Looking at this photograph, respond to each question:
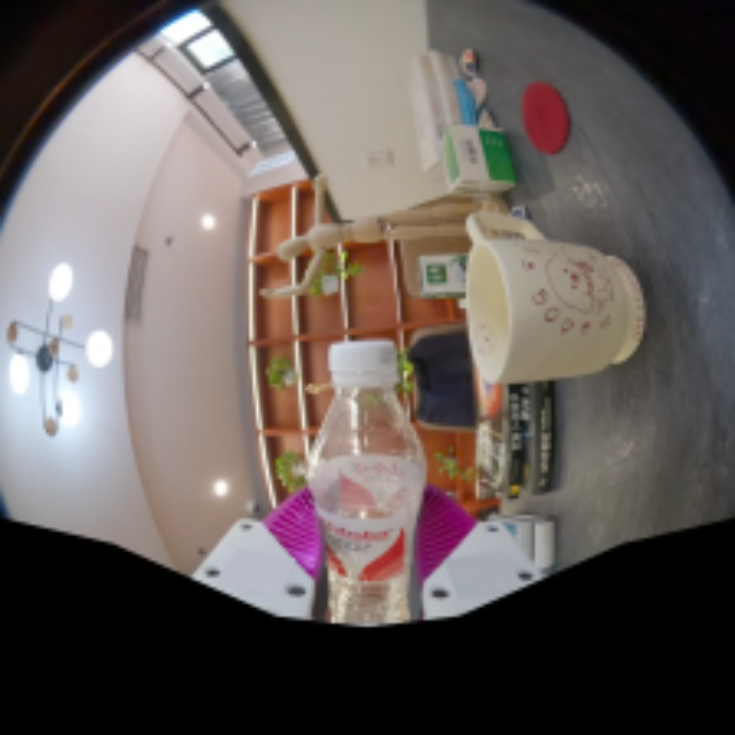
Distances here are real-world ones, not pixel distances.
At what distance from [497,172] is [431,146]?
162 mm

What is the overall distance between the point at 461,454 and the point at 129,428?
2467 millimetres

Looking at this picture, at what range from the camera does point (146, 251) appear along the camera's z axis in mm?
1314

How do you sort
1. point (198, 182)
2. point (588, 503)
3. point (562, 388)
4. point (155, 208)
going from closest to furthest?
point (588, 503)
point (562, 388)
point (155, 208)
point (198, 182)

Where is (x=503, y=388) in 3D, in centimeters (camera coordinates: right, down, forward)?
(16.8, 2.8, 32.9)

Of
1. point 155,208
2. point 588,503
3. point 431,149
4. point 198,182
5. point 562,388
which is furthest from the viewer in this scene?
point 198,182

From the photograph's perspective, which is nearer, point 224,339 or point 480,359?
point 480,359

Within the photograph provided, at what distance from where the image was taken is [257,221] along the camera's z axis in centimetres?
250.0

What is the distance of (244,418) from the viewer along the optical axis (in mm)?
2450

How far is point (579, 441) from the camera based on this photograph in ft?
0.702

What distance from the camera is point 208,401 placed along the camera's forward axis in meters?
1.987

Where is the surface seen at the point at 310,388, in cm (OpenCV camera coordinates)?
(-50.1, 19.0, 242.5)

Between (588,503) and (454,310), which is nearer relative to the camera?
(588,503)

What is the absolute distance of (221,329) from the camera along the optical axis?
2.220m

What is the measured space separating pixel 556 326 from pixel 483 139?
0.285 m

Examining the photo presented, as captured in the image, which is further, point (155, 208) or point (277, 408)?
point (277, 408)

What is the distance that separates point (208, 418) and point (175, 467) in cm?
52.6

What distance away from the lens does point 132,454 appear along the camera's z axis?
1107 millimetres

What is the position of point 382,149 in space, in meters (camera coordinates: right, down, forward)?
(0.046, -0.725, 0.753)

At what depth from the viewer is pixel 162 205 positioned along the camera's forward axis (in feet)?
4.524

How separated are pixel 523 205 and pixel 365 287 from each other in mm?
2244

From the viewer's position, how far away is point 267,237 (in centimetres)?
259.4

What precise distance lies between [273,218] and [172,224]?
49.34 inches
